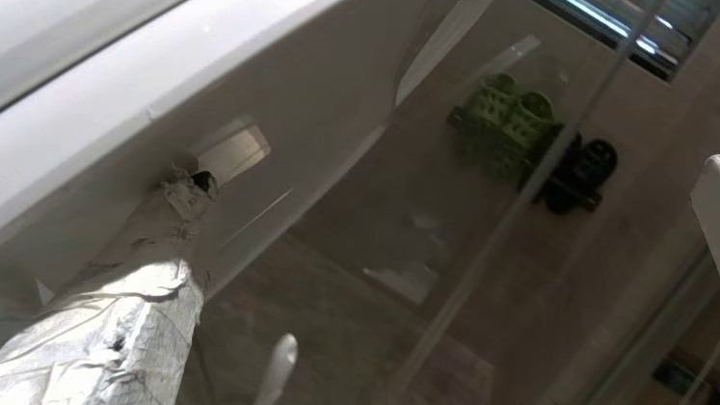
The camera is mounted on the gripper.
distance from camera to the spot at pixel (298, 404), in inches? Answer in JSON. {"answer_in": 31.2}
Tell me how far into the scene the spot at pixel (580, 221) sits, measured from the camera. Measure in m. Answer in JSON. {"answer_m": 1.536}
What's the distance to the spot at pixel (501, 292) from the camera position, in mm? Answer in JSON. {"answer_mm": 1633}
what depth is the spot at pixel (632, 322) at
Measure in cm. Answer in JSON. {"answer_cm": 112.7}
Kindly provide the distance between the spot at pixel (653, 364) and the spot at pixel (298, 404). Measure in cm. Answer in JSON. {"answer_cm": 70.0}
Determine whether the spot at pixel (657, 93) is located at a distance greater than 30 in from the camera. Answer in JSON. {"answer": true}
